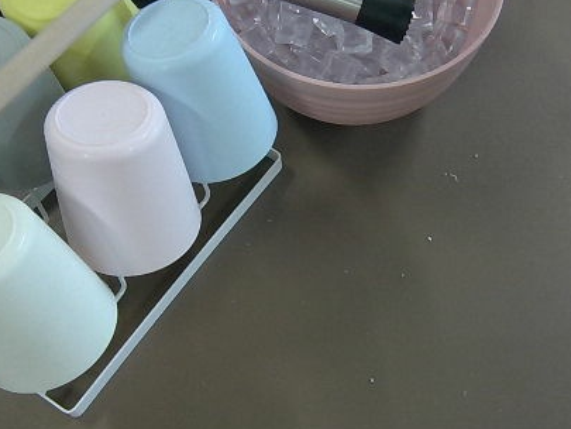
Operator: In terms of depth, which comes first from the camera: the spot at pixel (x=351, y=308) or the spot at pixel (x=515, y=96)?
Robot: the spot at pixel (x=351, y=308)
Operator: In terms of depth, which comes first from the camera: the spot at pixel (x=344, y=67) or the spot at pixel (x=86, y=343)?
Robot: the spot at pixel (x=86, y=343)
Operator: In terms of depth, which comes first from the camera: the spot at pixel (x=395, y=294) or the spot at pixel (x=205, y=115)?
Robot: the spot at pixel (x=205, y=115)
